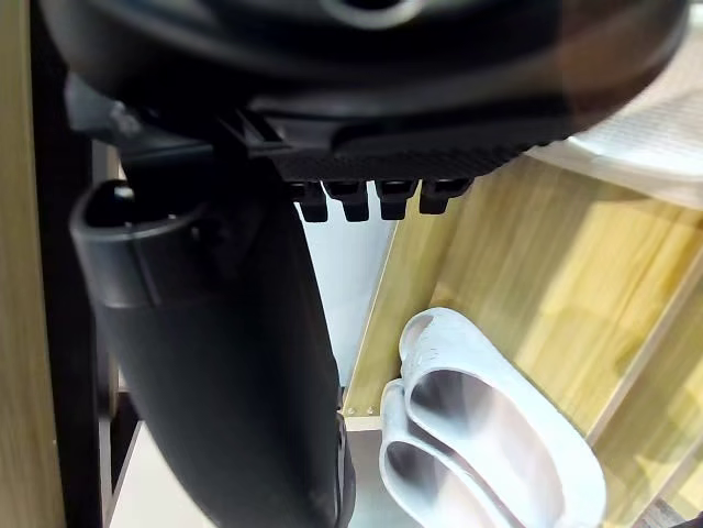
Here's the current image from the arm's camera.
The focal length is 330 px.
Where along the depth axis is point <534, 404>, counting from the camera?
roughly 233 mm
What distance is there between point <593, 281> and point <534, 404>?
roughly 95 mm
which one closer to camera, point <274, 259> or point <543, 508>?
point <274, 259>
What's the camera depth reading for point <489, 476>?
roughly 236 mm
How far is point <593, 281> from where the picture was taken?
roughly 220 mm
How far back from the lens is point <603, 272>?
roughly 214 mm
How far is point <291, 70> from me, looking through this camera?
roughly 45 mm
